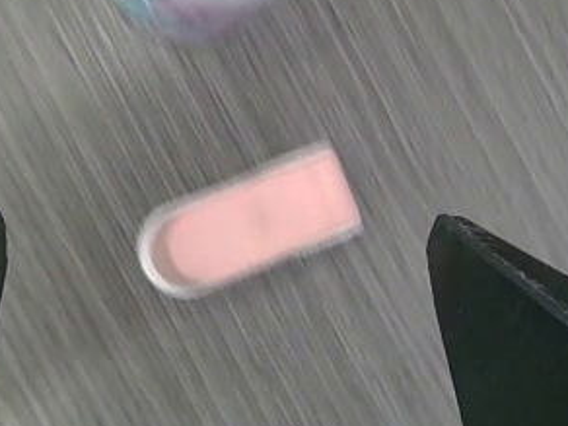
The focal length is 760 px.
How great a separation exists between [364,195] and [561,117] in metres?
0.083

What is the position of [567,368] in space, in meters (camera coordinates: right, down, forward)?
(0.034, 0.018, 0.095)

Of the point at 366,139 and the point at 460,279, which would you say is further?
the point at 366,139

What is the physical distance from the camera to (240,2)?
0.661ft

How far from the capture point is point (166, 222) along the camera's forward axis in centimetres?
19.7

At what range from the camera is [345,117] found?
257 mm

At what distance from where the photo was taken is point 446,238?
0.142 metres

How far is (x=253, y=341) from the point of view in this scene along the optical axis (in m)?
0.241

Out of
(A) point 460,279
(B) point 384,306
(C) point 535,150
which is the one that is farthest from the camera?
(C) point 535,150

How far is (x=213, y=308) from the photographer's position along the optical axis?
238 mm

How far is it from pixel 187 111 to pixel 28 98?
0.050 m

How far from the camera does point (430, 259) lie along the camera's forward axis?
15.5cm

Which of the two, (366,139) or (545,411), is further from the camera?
(366,139)

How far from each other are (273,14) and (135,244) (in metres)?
0.089

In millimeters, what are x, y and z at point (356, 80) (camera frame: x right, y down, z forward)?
(25, -45, 259)

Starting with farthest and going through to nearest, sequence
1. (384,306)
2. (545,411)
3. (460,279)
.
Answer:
1. (384,306)
2. (460,279)
3. (545,411)

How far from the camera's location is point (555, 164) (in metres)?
0.278

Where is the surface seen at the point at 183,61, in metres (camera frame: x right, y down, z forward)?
(-0.033, -0.049, 0.243)

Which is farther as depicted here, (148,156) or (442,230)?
(148,156)

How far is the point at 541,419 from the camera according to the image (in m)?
0.103

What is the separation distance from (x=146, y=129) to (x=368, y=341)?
98 mm

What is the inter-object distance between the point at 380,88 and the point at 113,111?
91 mm
